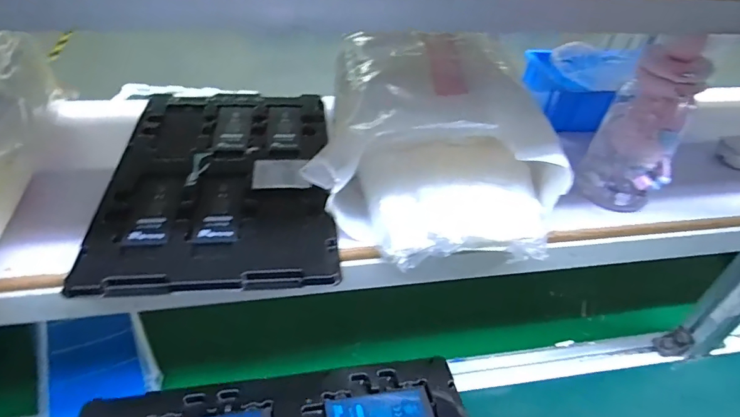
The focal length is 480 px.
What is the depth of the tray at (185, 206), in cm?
52.6
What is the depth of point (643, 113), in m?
0.461
